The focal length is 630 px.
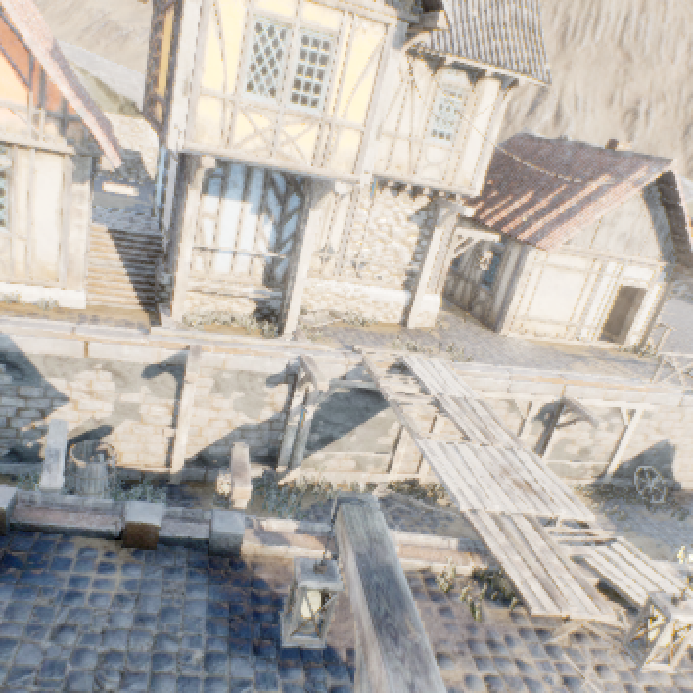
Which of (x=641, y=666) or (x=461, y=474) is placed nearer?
(x=641, y=666)

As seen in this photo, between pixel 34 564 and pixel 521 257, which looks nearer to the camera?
pixel 34 564

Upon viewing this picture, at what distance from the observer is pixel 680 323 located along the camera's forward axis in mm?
29695

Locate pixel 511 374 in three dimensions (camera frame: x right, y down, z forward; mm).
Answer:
(4226, 799, 16479)

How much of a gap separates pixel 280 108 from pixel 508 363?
9.49m

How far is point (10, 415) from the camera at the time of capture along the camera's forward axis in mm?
12497

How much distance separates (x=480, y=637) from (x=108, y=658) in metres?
4.18

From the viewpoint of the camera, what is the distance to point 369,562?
3.31 metres

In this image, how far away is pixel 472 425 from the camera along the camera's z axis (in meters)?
12.4

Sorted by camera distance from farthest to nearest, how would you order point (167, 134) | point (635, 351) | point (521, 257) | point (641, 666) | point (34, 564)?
point (635, 351) > point (521, 257) > point (167, 134) > point (34, 564) > point (641, 666)

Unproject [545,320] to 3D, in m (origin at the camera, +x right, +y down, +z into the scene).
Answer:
(6.33, -0.76, 20.72)

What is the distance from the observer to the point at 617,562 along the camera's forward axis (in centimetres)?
907

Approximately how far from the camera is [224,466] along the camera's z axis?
14.7 metres

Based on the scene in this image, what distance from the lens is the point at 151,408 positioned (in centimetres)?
1348

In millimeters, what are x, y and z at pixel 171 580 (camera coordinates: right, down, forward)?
(-2002, 2678, 6852)

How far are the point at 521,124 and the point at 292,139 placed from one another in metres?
54.2

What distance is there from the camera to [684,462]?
20243 mm

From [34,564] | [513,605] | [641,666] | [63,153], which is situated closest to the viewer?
[641,666]

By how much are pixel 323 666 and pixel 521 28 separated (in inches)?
642

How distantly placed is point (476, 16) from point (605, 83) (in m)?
56.3

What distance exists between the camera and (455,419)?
40.6ft

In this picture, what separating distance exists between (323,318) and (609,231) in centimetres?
952

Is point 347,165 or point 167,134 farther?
point 347,165
